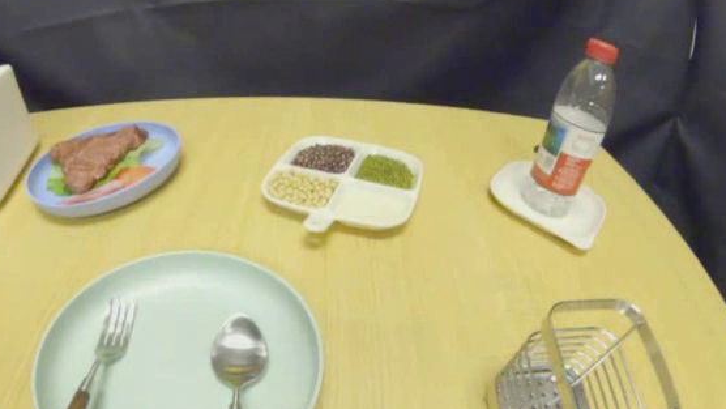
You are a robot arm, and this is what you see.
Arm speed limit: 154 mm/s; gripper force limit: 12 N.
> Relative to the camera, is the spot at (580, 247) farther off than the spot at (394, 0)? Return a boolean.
False
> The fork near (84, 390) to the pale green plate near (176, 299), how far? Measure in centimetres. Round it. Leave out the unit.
12
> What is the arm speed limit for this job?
The arm speed limit is 154 mm/s.
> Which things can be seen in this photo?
There are several plates and dishes, a fork, a spoon, a plastic bottle, a metal wire basket, some meat with greens, and small beans or grains in a divided dish, all on a table.
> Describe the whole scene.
A light wooden-looking table with a curved edge is set with several dishes in front of a dark cloth backdrop. A green plate with a fork and a spoon is in the foreground, with a metal wire basket to its right. Further back are a blue plate of meat and greens, a divided white dish holding beans or grains, and a clear bottle with a red cap on a white dish.
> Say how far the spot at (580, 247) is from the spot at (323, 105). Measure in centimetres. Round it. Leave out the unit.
46
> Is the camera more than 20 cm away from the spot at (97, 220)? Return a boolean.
True
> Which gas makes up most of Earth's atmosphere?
Nitrogen makes up most of Earth's atmosphere.
